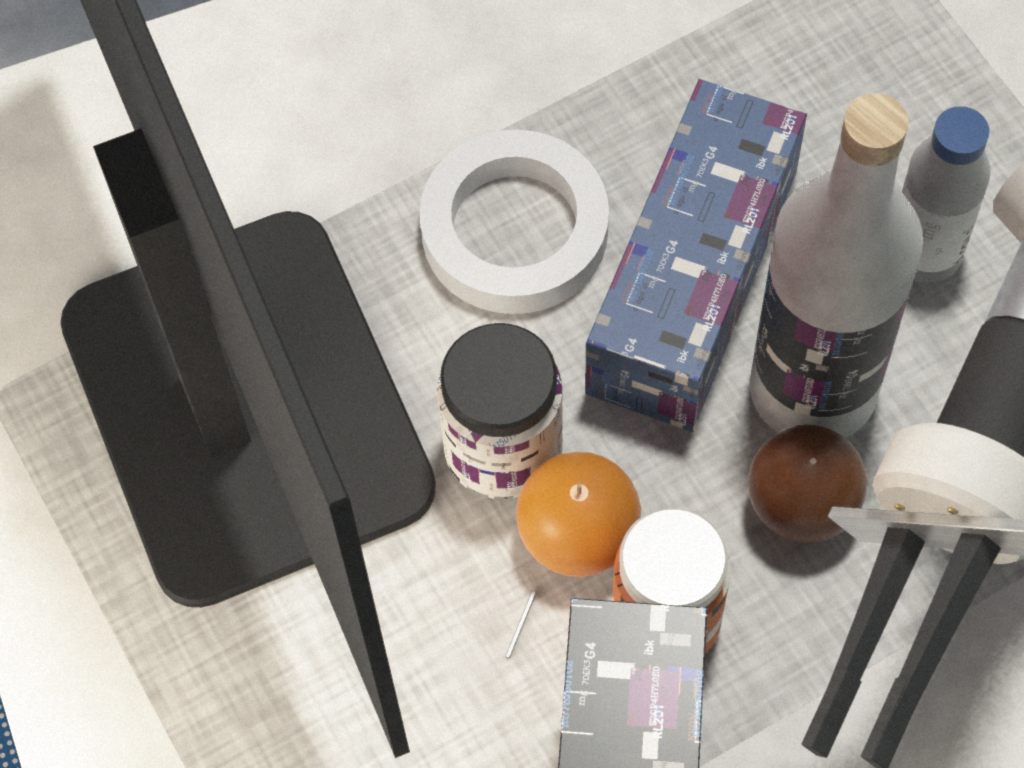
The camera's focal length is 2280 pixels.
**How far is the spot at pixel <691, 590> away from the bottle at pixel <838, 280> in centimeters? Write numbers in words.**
Eighteen centimetres

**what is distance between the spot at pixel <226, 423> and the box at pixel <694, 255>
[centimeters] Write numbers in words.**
Twenty-eight centimetres

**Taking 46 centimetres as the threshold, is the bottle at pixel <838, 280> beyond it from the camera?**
Yes

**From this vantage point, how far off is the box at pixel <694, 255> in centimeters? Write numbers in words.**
One hundred thirty centimetres

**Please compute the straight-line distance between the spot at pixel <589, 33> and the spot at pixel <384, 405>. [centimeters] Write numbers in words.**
Twenty-nine centimetres

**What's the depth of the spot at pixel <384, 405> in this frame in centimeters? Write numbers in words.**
One hundred thirty-four centimetres

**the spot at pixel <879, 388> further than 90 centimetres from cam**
Yes

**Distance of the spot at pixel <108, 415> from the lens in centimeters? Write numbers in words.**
One hundred thirty-four centimetres

